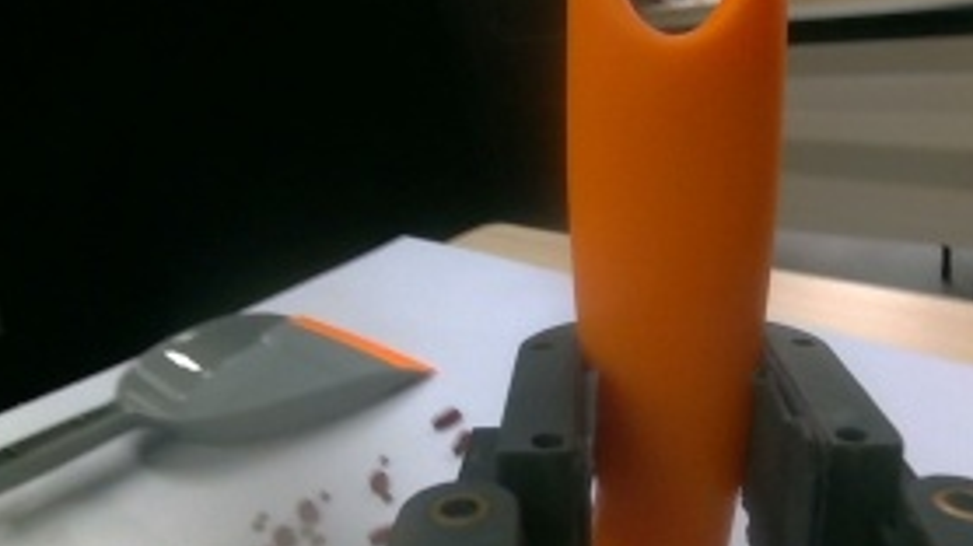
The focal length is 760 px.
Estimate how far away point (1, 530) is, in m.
0.401
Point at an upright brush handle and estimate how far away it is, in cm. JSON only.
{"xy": [680, 187], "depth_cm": 8.1}
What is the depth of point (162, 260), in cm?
119.3
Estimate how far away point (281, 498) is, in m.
0.381
